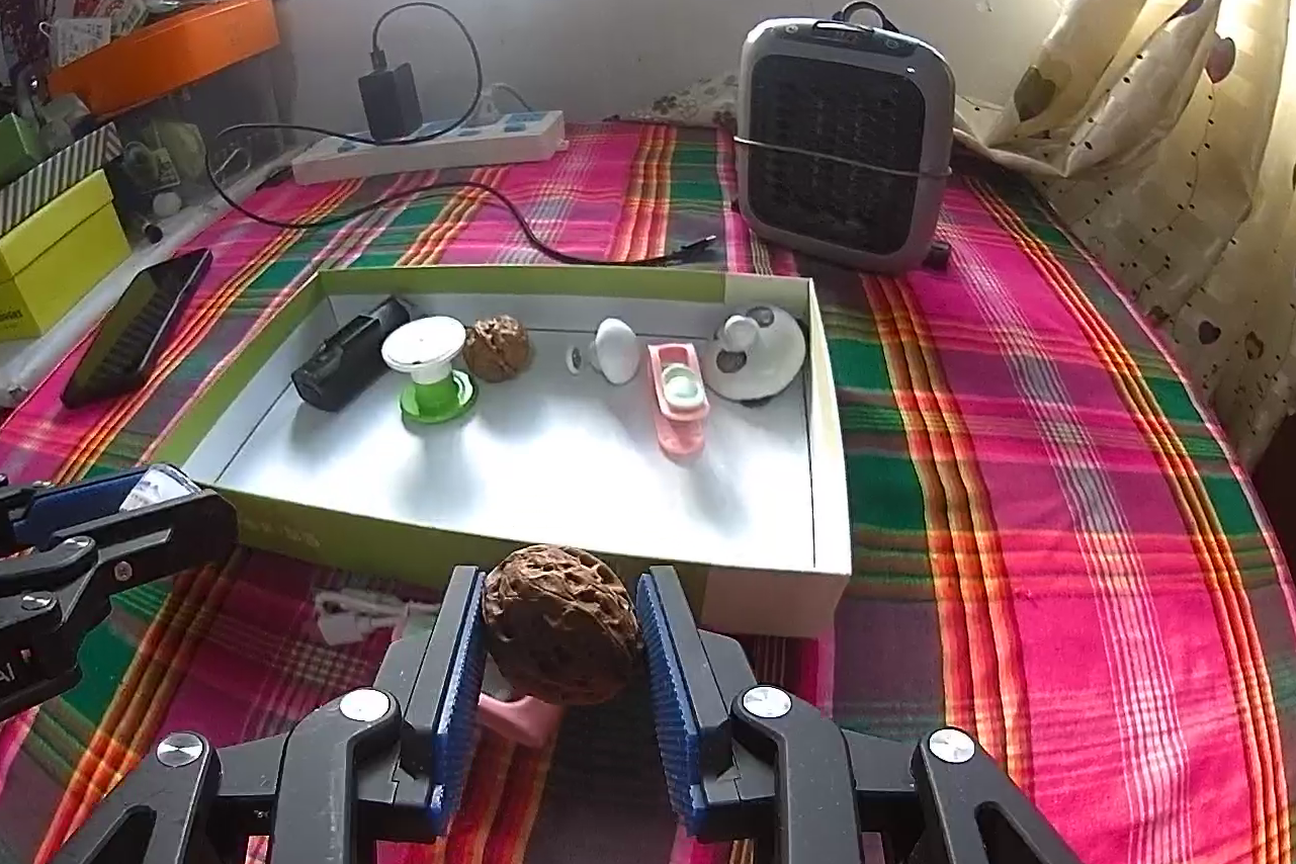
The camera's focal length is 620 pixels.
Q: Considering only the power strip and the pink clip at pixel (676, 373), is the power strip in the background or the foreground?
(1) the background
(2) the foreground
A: (1)
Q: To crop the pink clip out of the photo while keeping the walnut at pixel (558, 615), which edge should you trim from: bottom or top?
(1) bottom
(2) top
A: (2)
